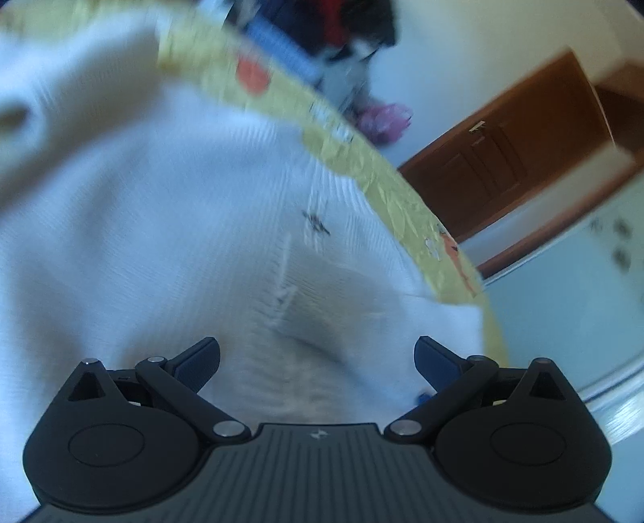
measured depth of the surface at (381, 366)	0.8 feet
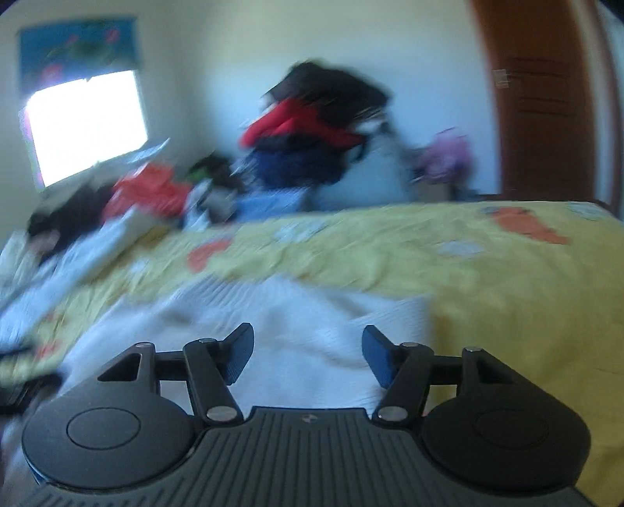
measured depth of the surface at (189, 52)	6.9 feet
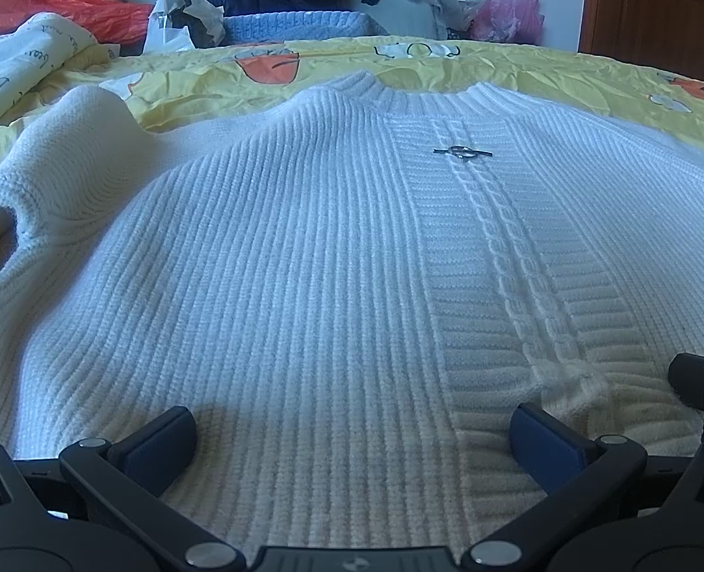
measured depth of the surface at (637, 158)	0.9 feet
